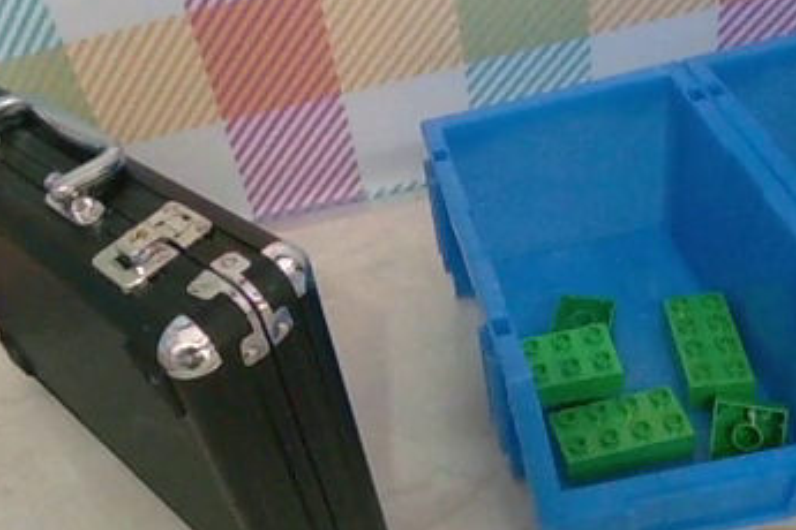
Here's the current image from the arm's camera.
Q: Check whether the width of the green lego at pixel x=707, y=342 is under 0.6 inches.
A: no
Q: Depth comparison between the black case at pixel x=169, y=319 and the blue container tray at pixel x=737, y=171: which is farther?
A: blue container tray
